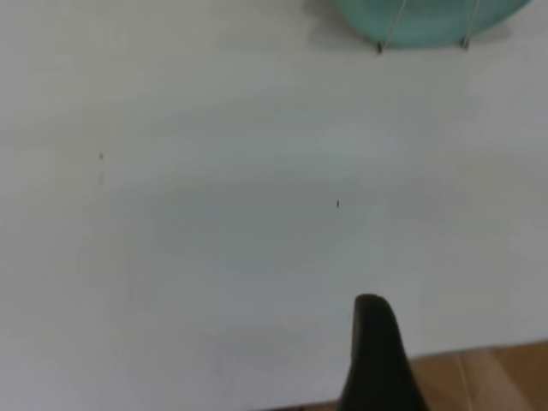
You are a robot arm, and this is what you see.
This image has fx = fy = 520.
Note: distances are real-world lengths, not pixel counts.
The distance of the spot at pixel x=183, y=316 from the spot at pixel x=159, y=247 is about 6 cm.
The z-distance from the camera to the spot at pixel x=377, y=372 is 9 cm.
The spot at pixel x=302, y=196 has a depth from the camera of 46 cm.
